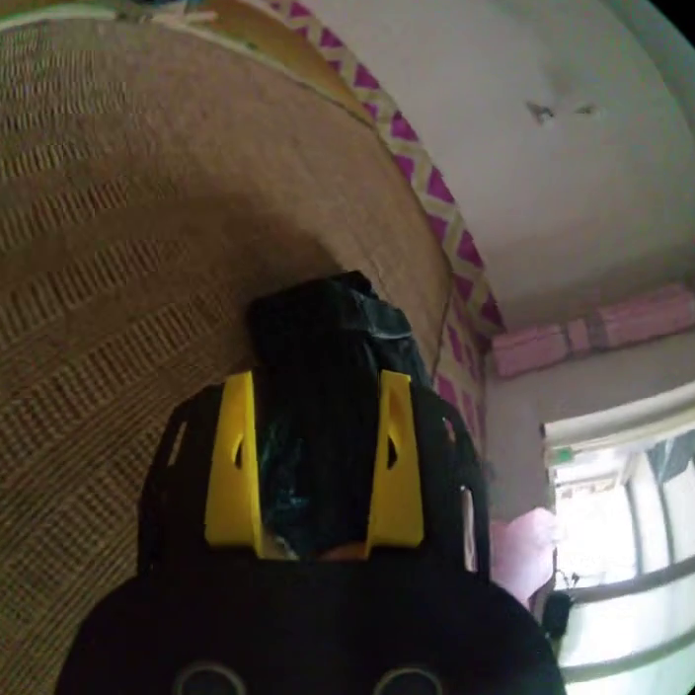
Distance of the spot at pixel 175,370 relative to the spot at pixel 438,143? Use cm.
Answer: 175.9
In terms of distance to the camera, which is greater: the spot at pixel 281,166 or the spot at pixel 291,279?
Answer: spot at pixel 281,166
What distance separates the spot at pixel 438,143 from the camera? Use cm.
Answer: 132.7
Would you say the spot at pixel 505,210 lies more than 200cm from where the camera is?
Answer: no
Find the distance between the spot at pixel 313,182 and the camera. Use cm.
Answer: 50.3
